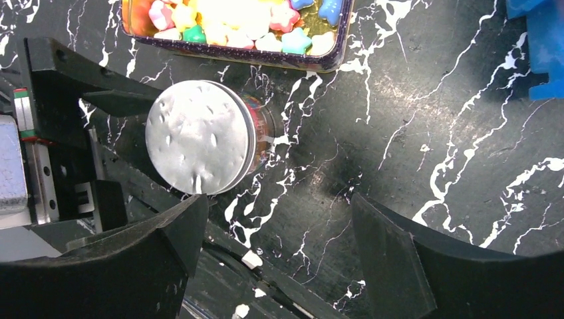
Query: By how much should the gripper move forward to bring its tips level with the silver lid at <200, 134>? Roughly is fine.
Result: Approximately 6 centimeters
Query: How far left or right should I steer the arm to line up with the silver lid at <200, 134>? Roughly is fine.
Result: Left 5 centimeters
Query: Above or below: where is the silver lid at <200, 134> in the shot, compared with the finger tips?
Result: Above
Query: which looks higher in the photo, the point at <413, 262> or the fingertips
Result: The fingertips
